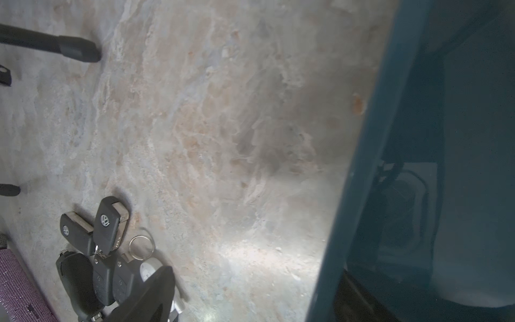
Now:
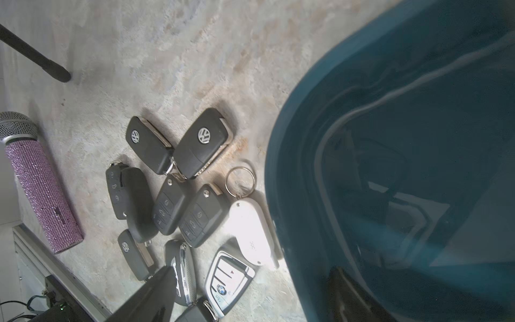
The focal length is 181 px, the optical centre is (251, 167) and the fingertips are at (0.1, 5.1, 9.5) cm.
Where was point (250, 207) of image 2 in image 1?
[150, 266]
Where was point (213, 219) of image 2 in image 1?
[130, 283]
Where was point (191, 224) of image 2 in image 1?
[118, 292]
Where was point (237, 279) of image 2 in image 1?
out of view
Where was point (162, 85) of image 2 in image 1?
[79, 184]
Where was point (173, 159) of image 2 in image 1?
[95, 241]
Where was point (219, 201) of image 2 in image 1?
[128, 268]
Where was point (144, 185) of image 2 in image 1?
[86, 266]
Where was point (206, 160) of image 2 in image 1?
[113, 237]
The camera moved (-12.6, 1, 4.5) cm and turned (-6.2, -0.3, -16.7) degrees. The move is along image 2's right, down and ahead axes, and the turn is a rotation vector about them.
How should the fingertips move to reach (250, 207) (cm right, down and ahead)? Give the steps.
In image 1: (150, 266)
Lens distortion: small
With the camera's turn undone = (150, 266) rotated by (6.2, 0.3, 16.7) degrees = (135, 211)
Disparity in x = 135 - 250 = -115 px
Pixels from centre = 135 - 251 = -116 px
Depth = (focal length * move right - pixels from centre * move ahead) / disparity = (181 * (-12.6) - (-116) * 4.5) / (-115) = (-2280.6 - (-522)) / (-115) = -1758.6 / (-115) = 15.3 cm
Right of the camera ≈ 0.0 cm
Down from the camera ≈ 3.2 cm
Offset = (right, down, depth) - fingertips = (0.0, 3.2, 15.3) - (0.1, 5.1, 9.5) = (-0.1, -1.9, 5.8) cm
If I closed now, would that point be between the fingertips? no
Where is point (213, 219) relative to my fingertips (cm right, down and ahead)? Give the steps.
In image 1: (130, 283)
Lens distortion: small
With the camera's turn undone = (130, 283) rotated by (6.2, 0.3, 16.7) degrees = (113, 221)
Disparity in x = 113 - 213 = -100 px
Pixels from centre = 113 - 251 = -138 px
Depth = (focal length * move right - pixels from centre * move ahead) / disparity = (181 * (-12.6) - (-138) * 4.5) / (-100) = (-2280.6 - (-621)) / (-100) = -1659.6 / (-100) = 16.6 cm
Right of the camera ≈ -3.5 cm
Down from the camera ≈ 4.4 cm
Offset = (right, down, depth) - fingertips = (-3.5, 4.4, 16.6) - (0.1, 5.1, 9.5) = (-3.6, -0.7, 7.1) cm
If I closed now, would that point be between the fingertips? no
